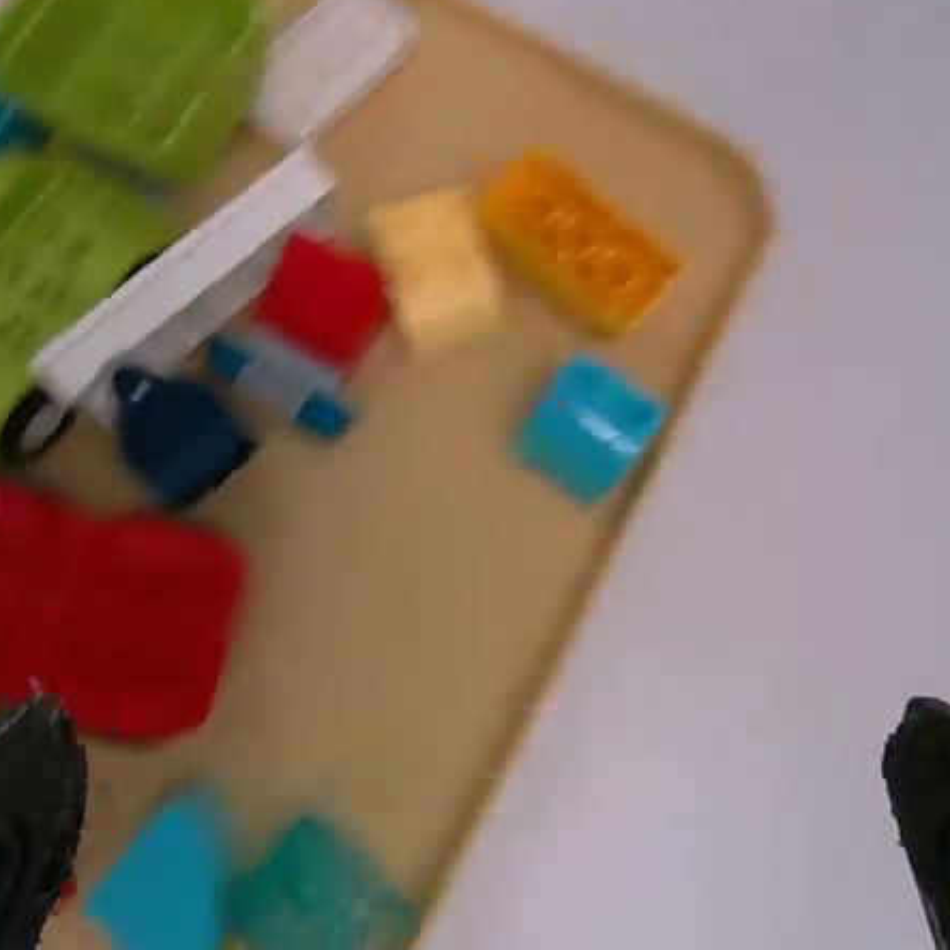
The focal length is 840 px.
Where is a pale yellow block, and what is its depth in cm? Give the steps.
Pixel: (427, 236)
Edge pixels: (415, 201), (461, 339)
Size in pixels = √((461 − 415)² + (339 − 201)²) = 145 px
Physical size ≈ 4.6 cm
Distance from the camera = focal length × physical size ÷ size in pixels = 840 × 4.6 ÷ 145 = 26.6 cm
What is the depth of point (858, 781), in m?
0.259
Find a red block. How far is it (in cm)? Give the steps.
Pixel: (322, 301)
Edge pixels: (274, 274), (379, 327)
Size in pixels = √((379 − 274)² + (327 − 274)²) = 118 px
Physical size ≈ 3.5 cm
Distance from the camera = focal length × physical size ÷ size in pixels = 840 × 3.5 ÷ 118 = 24.9 cm
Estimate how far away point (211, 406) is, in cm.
23.3
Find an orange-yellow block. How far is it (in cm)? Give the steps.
Pixel: (562, 232)
Edge pixels: (498, 179), (647, 308)
Size in pixels = √((647 − 498)² + (308 − 179)²) = 197 px
Physical size ≈ 6.3 cm
Distance from the camera = focal length × physical size ÷ size in pixels = 840 × 6.3 ÷ 197 = 26.9 cm
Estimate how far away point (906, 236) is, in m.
0.302
